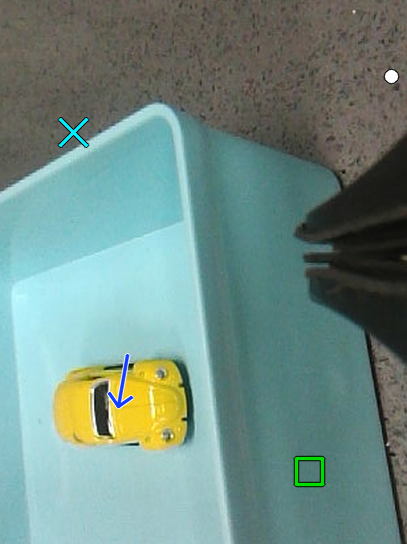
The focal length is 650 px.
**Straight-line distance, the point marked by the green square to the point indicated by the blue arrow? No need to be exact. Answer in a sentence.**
I get 143 mm.

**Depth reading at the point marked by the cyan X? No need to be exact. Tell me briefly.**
433 mm.

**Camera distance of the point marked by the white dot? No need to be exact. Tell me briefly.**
Estimated at 265 mm.

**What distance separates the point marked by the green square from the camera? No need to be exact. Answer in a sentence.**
I'd estimate 224 mm.

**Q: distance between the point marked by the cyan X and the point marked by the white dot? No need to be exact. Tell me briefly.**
Approximately 235 mm.

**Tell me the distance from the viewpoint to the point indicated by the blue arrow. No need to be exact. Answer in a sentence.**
It's 342 mm away.

